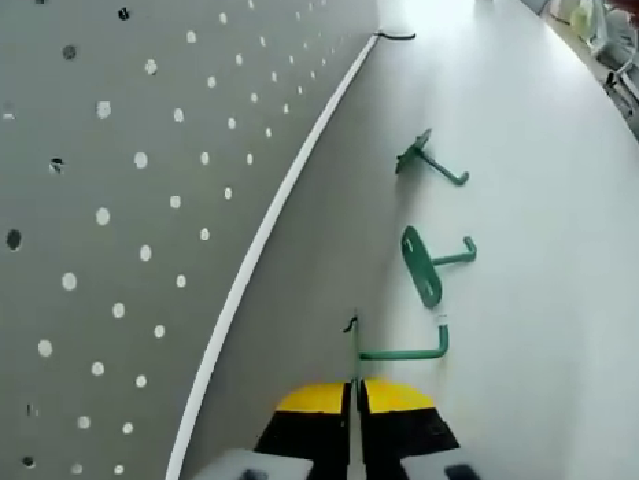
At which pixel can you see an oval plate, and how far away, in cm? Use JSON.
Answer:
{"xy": [427, 264], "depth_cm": 14.3}

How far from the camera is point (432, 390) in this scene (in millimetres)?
119

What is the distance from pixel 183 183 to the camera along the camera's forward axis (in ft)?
0.381

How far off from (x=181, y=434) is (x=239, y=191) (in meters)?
0.144

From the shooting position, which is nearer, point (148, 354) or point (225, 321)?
point (148, 354)

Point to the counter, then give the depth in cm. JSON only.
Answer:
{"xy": [551, 254], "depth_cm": 13.7}

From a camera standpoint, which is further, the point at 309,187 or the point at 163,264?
the point at 309,187

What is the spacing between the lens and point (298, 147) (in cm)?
21.1

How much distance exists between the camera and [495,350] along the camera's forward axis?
0.394 ft

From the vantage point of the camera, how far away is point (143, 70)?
7.9 centimetres

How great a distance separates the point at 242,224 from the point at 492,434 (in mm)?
177

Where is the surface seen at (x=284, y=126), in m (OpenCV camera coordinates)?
(-0.025, -0.077, 0.187)

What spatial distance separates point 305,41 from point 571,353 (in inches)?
10.59

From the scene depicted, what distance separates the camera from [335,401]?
85 mm

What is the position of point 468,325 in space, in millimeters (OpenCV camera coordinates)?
(76, 44, 131)

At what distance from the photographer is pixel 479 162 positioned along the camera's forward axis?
0.608 feet

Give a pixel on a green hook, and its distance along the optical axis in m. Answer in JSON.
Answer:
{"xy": [395, 355], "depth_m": 0.132}

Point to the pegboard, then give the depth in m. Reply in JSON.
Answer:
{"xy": [114, 185], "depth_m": 0.083}

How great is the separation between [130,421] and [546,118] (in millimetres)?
382

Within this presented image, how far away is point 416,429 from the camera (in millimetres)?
63

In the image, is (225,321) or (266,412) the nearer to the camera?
(266,412)
